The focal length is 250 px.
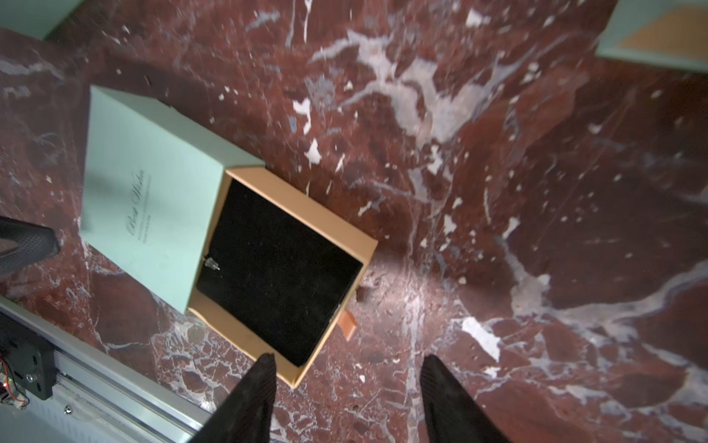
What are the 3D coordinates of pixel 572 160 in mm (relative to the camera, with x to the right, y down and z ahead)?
(101, -26, 110)

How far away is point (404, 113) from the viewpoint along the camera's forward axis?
126 mm

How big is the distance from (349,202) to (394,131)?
4.3 centimetres

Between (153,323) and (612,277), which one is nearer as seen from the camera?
(612,277)

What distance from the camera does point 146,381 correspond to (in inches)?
9.20

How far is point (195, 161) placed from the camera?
0.403 ft

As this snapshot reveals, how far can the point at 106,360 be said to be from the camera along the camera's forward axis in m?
0.24

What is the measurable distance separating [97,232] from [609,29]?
276 millimetres

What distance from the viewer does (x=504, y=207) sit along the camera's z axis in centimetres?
12.2

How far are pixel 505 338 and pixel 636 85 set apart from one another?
0.387ft

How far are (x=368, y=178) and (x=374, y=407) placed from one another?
14.0 cm

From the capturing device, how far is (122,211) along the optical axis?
0.14 metres

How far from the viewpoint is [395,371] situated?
156mm

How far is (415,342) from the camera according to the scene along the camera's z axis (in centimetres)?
14.9

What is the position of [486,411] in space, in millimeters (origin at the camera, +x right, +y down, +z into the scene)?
(82, 102, 145)

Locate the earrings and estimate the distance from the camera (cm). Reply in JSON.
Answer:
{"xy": [212, 264], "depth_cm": 15.0}

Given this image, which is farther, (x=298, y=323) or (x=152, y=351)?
(x=152, y=351)
